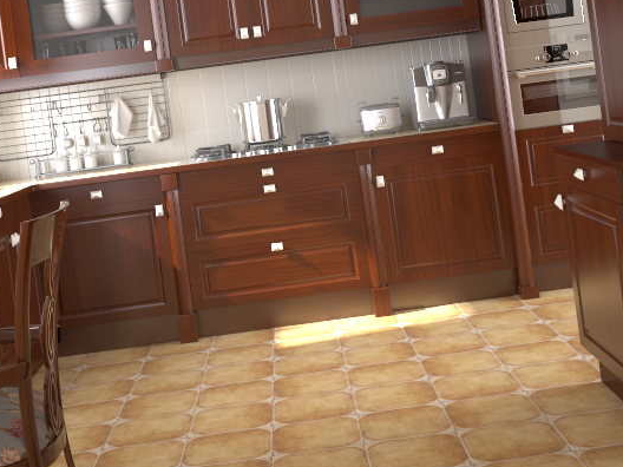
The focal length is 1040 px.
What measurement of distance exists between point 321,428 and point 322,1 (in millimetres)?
2182

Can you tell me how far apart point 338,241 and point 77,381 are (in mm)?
1308

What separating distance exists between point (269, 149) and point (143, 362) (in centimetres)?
114

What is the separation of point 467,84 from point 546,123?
654 millimetres

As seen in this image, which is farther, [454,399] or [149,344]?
[149,344]

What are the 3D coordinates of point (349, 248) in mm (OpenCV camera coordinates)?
(178, 63, 4902)

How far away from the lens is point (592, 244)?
3220 mm

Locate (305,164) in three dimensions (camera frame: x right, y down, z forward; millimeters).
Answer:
(-30, -320, 4833)

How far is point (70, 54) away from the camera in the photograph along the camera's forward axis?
191 inches

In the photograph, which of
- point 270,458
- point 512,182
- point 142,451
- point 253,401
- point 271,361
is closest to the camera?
point 270,458

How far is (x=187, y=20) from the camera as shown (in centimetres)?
484

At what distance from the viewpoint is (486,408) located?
11.4 ft

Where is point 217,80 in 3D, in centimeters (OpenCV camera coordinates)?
(-49, -79, 534)

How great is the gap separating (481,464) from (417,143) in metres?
2.09

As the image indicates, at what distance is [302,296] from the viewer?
4.94 meters

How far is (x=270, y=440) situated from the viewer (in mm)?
3453

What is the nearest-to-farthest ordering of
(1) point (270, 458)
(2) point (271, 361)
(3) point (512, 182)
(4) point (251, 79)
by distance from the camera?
(1) point (270, 458) → (2) point (271, 361) → (3) point (512, 182) → (4) point (251, 79)

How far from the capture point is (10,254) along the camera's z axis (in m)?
4.41

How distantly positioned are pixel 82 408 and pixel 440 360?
137 cm

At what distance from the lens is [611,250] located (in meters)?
3.03

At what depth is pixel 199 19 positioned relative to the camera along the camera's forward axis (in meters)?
4.84

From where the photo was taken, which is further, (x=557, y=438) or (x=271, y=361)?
(x=271, y=361)
